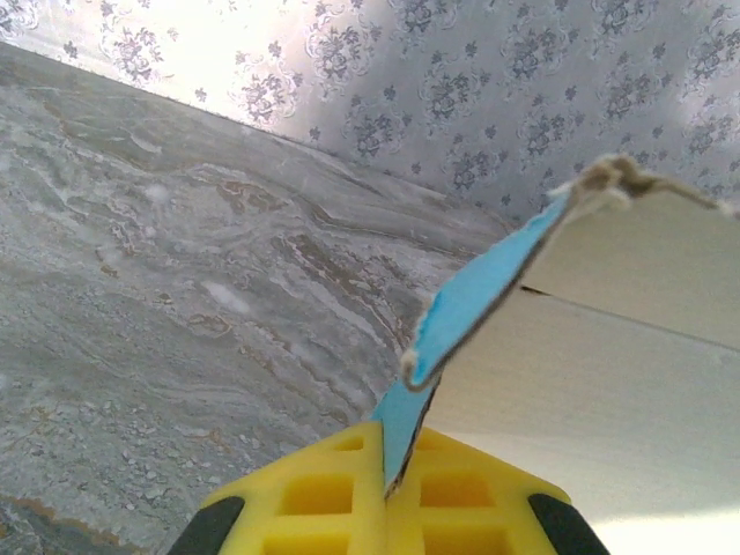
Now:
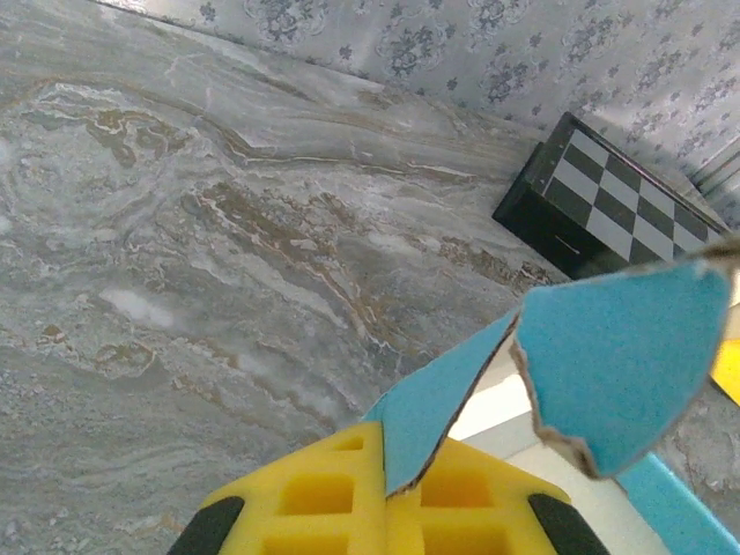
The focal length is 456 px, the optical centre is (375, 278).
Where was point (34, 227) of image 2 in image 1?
[169, 236]
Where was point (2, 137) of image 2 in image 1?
[164, 186]
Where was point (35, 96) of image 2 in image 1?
[189, 167]
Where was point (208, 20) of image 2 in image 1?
[314, 139]
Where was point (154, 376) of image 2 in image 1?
[226, 341]
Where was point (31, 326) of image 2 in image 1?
[152, 291]
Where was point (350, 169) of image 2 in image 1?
[408, 244]
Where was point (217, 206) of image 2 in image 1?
[297, 248]
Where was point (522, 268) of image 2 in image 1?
hidden
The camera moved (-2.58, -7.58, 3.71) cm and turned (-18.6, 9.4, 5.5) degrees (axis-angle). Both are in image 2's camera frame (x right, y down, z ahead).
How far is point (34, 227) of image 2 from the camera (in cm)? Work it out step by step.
Same point in image 1: (169, 236)
Lens distortion: small
With the camera's turn undone = (169, 236) rotated by (18.6, -9.4, -5.5) degrees = (35, 92)
Shift in y = 92 - 227 = -135 px
Pixels from centre = 92 - 278 = -186 px
Depth = (focal length · move down - pixels from centre · move ahead) / shift = (456 · (-7.58) - (-186) · 3.71) / (-135) = (-3456.48 - (-690.06)) / (-135) = -2766.42 / (-135) = 20.5 cm
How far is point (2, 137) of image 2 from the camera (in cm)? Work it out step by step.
Same point in image 1: (164, 186)
Lens distortion: small
With the camera's turn undone = (164, 186) rotated by (18.6, -9.4, -5.5) degrees = (9, 26)
Shift in y = 26 - 137 = -111 px
Pixels from centre = 26 - 278 = -252 px
Depth = (focal length · move down - pixels from centre · move ahead) / shift = (456 · (-7.58) - (-252) · 3.71) / (-111) = (-3456.48 - (-934.92)) / (-111) = -2521.56 / (-111) = 22.7 cm
